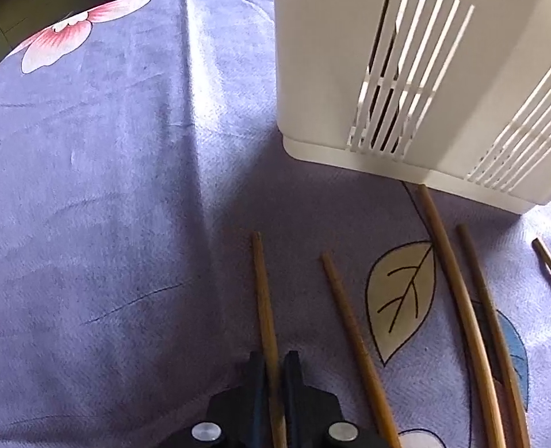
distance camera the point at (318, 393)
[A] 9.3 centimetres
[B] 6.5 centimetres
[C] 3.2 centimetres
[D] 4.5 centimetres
[A] 9.3 centimetres
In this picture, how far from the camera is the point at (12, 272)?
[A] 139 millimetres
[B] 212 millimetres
[A] 139 millimetres
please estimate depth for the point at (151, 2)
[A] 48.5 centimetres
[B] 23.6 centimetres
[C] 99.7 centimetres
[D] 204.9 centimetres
[B] 23.6 centimetres
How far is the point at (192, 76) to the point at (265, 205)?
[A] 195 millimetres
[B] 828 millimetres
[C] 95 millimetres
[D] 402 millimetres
[C] 95 millimetres
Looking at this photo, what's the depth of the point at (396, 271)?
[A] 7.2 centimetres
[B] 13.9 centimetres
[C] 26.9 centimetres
[B] 13.9 centimetres
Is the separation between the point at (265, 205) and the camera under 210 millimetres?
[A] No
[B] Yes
[B] Yes
